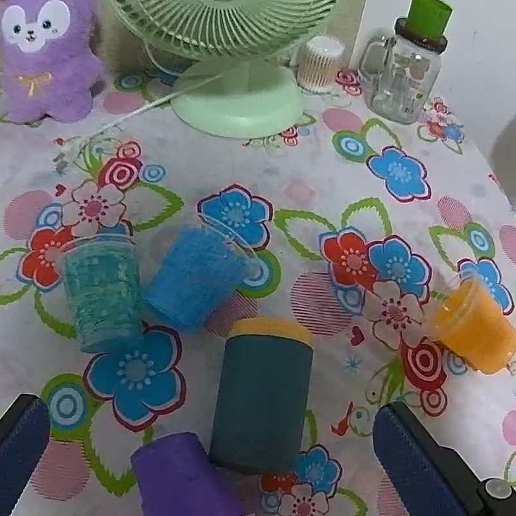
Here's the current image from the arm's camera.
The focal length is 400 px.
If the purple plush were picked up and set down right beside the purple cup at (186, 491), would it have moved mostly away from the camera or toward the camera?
Toward the camera.
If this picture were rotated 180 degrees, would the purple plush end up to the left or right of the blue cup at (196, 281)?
Right.
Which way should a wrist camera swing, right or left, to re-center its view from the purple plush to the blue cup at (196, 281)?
Right.
